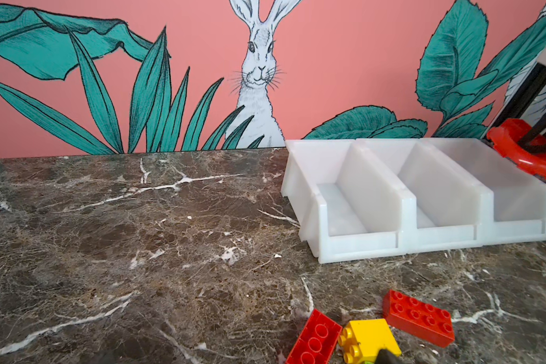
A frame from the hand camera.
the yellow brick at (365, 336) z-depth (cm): 25
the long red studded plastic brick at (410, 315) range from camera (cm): 29
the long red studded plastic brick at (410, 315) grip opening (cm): 4
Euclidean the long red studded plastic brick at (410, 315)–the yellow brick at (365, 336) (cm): 7
